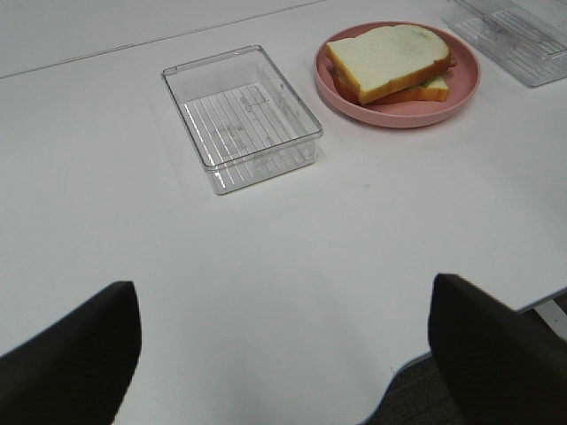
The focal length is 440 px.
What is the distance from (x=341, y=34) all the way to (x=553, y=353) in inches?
23.47

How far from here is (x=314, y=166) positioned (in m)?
0.49

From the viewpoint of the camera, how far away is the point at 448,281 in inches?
4.38

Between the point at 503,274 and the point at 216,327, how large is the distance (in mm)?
259

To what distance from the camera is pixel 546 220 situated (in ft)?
1.43

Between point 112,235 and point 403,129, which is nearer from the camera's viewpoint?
point 112,235

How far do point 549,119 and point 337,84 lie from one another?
0.26 m

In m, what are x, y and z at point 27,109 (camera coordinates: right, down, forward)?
(-0.331, -0.109, 0.573)

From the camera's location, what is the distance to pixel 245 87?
1.946 feet

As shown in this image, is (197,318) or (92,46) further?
(92,46)

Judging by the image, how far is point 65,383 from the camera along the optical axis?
0.269 feet

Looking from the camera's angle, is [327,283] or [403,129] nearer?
[327,283]

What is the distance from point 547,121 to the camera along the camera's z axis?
20.87 inches

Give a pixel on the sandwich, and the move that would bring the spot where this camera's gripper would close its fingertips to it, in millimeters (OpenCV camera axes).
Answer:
(390, 59), offset (132, -194, 414)

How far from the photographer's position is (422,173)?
480 mm

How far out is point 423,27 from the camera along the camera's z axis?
0.60 m

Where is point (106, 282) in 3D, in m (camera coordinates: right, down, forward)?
(-0.160, 0.082, 0.403)

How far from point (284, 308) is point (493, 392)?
0.30 metres
